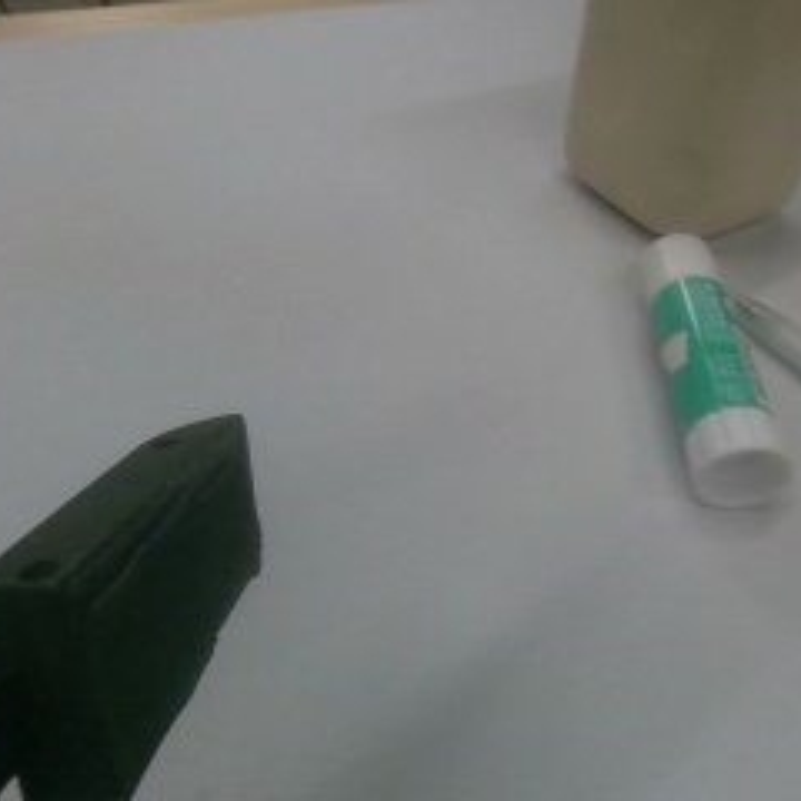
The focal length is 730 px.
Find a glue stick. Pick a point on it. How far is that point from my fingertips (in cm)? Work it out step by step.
Where the fingertips would meet: pixel (563, 449), depth ~ 11.4 cm
Glue stick: pixel (712, 368), depth ~ 19.8 cm
Ahead = object depth - fingertip depth = 19.8 - 11.4 = 8.4 cm
Right of the fingertips ~ 4.8 cm
Down from the fingertips ~ -1.6 cm
Distance = sqrt(ahead**2 + right**2 + down**2) = sqrt(8.4**2 + 4.8**2 + (-1.6)**2) = 9.8 cm
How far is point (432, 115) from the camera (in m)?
0.341
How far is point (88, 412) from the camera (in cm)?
19.4
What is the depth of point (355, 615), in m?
0.163
